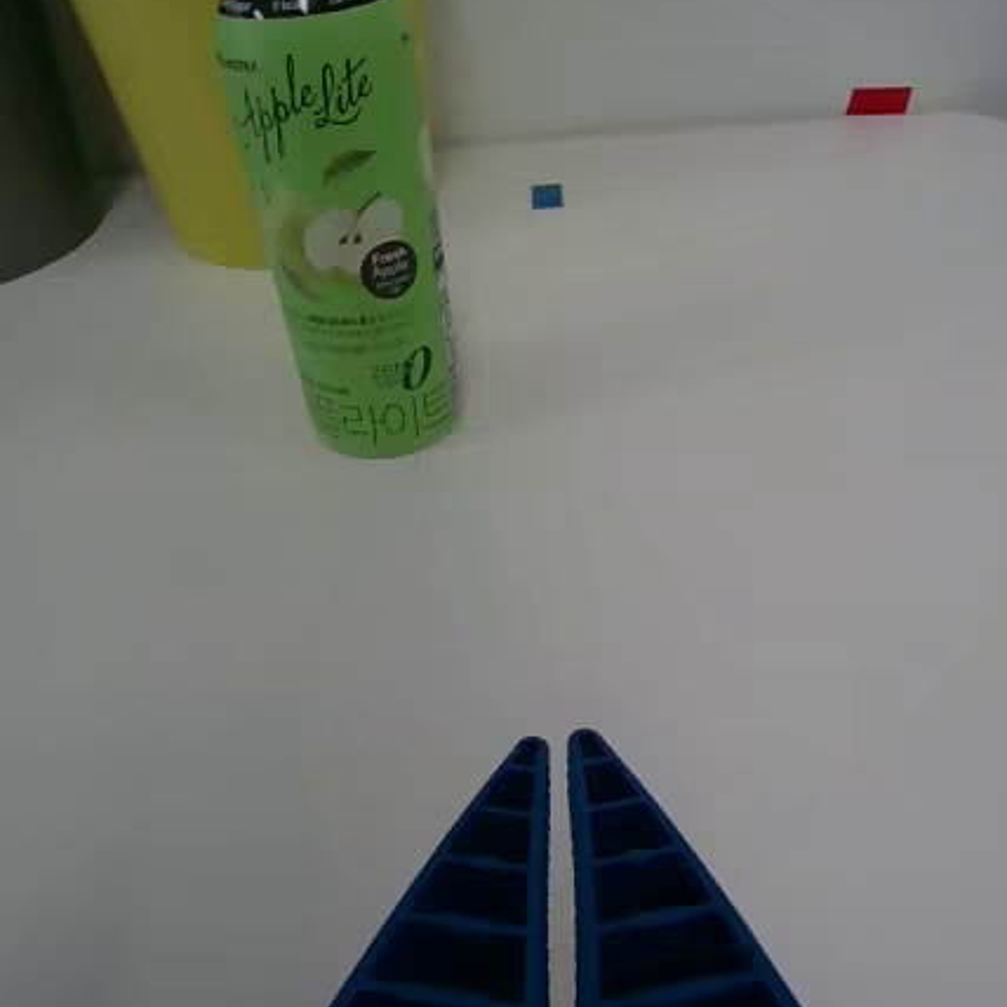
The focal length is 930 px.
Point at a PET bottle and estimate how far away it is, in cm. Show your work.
Position in the image: (342, 187)
Endpoints: (243, 152), (425, 129)
Apparent size = √((425 - 243)² + (152 - 129)²) = 183 px
Real size ≈ 5.9 cm
Distance = focal length · real size / apparent size = 930 · 5.9 / 183 = 30.0 cm
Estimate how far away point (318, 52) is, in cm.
27.1
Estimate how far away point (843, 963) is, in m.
0.208
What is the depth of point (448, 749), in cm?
25.8
